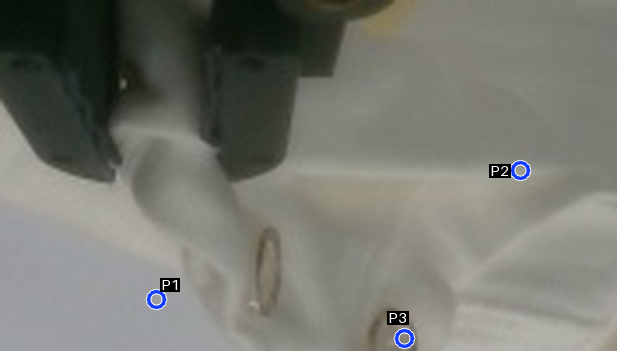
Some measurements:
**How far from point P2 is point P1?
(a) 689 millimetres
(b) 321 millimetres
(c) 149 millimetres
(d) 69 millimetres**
(c)

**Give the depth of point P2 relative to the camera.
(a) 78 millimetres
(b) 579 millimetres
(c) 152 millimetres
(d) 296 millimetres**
(c)

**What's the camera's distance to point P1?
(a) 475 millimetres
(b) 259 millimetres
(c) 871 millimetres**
(b)

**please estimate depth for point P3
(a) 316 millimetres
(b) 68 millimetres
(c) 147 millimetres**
(c)

